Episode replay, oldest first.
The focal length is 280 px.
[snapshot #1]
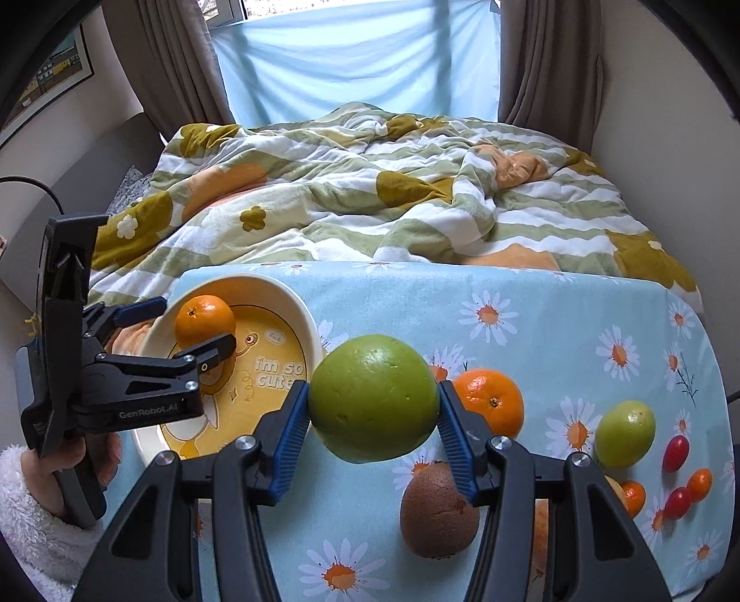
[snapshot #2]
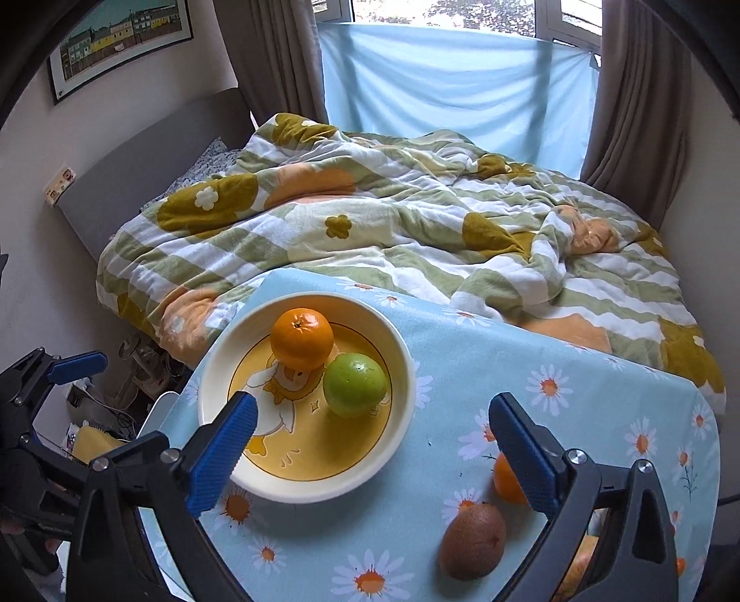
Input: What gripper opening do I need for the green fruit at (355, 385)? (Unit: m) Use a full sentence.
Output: The span of the green fruit at (355, 385) from edge to edge is 0.051 meters.
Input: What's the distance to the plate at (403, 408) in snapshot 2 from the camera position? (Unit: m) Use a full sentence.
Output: The z-distance from the camera to the plate at (403, 408) in snapshot 2 is 0.211 meters.
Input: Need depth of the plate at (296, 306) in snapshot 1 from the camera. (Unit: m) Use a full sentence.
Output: The camera depth at the plate at (296, 306) in snapshot 1 is 0.217 meters.
